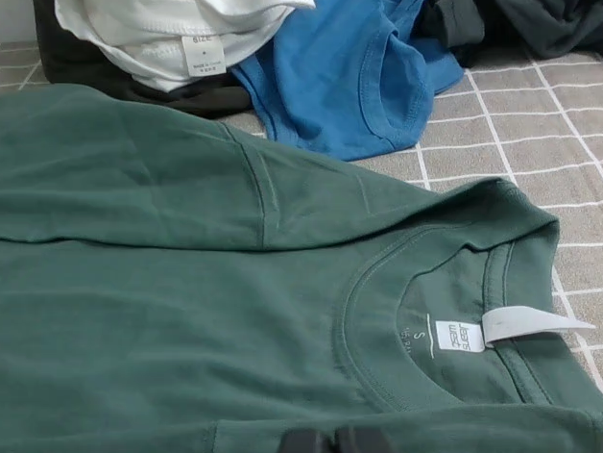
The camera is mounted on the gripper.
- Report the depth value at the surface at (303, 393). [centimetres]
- 34.8 cm
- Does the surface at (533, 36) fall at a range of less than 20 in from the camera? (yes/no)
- no
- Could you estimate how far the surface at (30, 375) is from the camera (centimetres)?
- 36.9 cm
